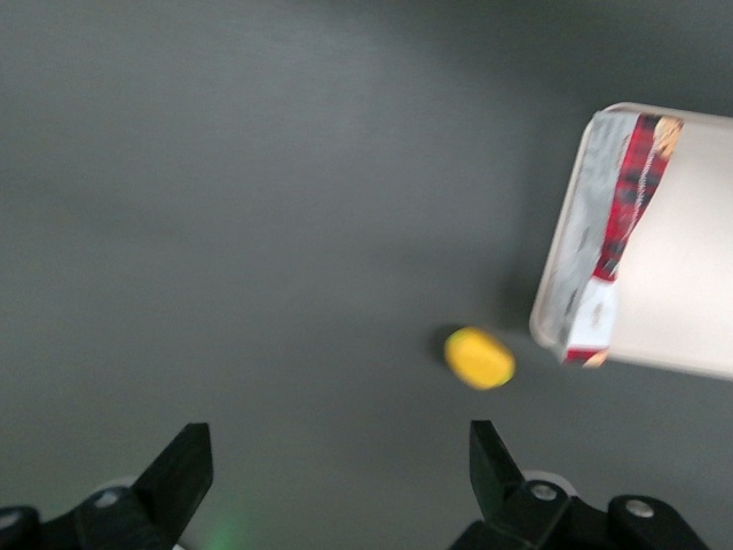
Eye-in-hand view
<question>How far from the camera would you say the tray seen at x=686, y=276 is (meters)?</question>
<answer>0.482 m.</answer>
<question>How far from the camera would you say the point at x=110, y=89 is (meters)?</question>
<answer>0.467 m.</answer>
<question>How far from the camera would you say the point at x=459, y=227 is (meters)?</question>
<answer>0.486 m.</answer>
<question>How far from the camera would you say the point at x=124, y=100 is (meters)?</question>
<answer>0.469 m.</answer>
